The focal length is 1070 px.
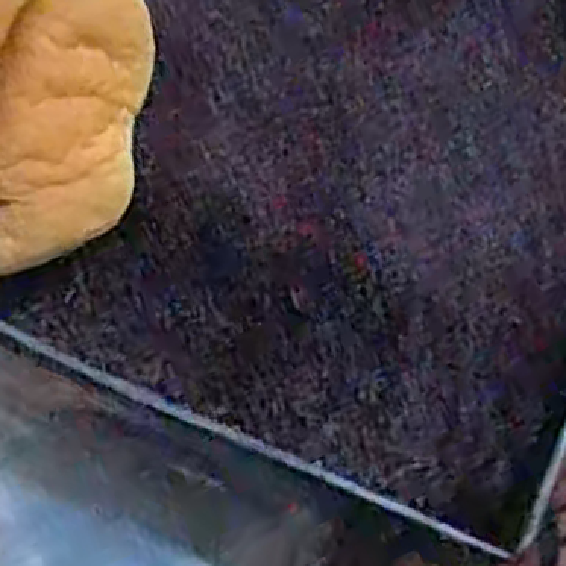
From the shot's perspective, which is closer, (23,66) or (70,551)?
(23,66)

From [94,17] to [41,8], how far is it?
26 millimetres

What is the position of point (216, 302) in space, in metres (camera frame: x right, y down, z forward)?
(-0.032, 0.009, 0.517)

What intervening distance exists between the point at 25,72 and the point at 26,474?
191 millimetres

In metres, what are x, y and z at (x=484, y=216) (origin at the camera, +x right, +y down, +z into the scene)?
(0.101, -0.034, 0.549)

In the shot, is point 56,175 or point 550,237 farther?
point 550,237

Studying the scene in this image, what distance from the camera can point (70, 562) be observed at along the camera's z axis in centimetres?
50.0

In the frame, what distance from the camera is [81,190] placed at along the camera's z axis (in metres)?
0.476

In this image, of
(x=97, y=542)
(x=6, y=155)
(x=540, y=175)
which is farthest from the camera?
(x=540, y=175)

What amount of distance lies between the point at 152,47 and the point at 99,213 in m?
0.088

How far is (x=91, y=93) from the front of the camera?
0.479m

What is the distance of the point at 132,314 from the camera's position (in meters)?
0.510

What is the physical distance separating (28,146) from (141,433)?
14.6 centimetres

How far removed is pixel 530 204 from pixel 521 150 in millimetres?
29

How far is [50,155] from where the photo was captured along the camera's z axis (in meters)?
0.464

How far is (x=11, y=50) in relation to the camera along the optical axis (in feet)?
1.498

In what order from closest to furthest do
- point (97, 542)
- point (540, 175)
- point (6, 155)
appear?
point (6, 155) < point (97, 542) < point (540, 175)

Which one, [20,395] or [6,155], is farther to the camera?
[20,395]

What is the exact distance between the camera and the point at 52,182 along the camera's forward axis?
1.531 ft

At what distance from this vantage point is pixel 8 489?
1.676 feet

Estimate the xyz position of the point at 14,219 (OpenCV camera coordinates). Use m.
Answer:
(-0.116, -0.027, 0.453)

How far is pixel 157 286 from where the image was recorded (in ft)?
1.701
